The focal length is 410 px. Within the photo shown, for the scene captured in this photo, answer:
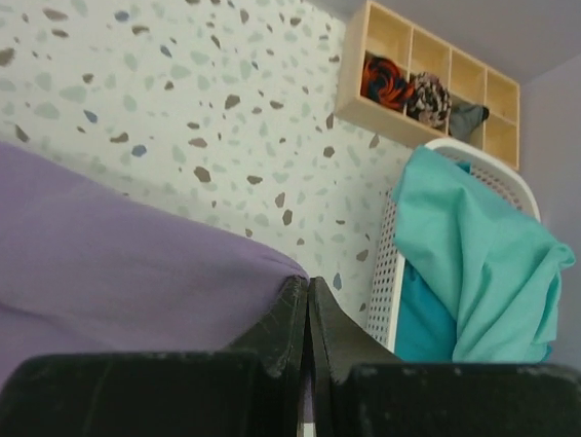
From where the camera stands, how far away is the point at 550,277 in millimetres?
421

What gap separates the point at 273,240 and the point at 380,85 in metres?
0.260

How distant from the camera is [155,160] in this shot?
0.449 metres

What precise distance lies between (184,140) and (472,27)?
456 millimetres

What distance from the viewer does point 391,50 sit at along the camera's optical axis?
1.993 ft

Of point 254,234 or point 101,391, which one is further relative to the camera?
point 254,234

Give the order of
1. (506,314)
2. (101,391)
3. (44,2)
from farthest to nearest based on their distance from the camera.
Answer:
1. (44,2)
2. (506,314)
3. (101,391)

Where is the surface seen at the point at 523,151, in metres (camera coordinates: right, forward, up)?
(0.378, 0.638, 0.109)

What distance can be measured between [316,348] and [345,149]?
1.618ft

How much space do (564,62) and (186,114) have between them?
579 millimetres

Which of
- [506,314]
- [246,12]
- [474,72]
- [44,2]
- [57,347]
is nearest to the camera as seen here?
[57,347]

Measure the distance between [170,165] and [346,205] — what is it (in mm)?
226

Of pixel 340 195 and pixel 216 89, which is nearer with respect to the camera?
pixel 216 89

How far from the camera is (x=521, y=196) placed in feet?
1.867

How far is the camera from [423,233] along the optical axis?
17.07 inches

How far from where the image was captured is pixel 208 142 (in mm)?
478

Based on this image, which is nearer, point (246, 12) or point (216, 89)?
point (216, 89)

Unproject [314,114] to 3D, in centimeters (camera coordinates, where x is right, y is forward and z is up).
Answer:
(3.3, 54.6, 13.8)

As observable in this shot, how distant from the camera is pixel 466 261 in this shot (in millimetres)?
414

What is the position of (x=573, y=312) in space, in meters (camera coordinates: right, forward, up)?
(0.360, 0.487, -0.119)

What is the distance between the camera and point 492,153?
654 millimetres

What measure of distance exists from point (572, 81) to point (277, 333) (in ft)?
2.311

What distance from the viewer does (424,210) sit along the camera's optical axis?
436mm
